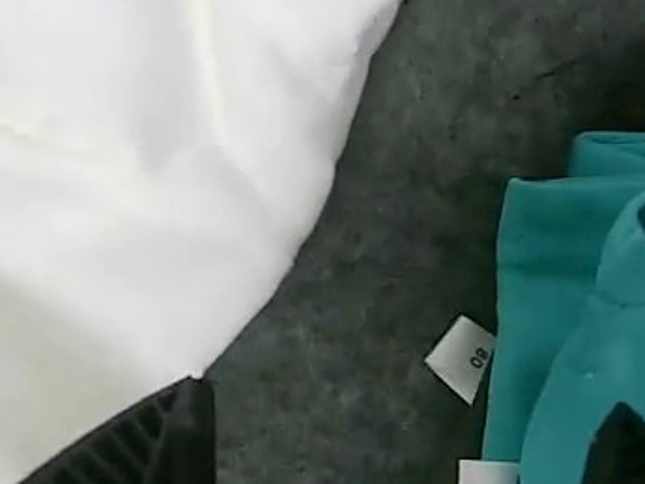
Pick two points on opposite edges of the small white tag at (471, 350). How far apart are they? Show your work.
Real size ≈ 1.4 cm
Endpoints: (447, 382), (487, 332)
Size in the image = √((487 − 447)² + (382 − 332)²) = 64 px
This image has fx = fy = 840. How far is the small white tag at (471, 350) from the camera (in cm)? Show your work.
Distance = focal length × real size / size in the image = 840 × 1.4 / 64 = 18.4 cm
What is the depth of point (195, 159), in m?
0.18
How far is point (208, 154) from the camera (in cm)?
17.6
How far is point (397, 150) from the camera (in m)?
0.18
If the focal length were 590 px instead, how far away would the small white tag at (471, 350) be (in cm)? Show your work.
Distance = focal length × real size / size in the image = 590 × 1.4 / 64 = 12.9 cm
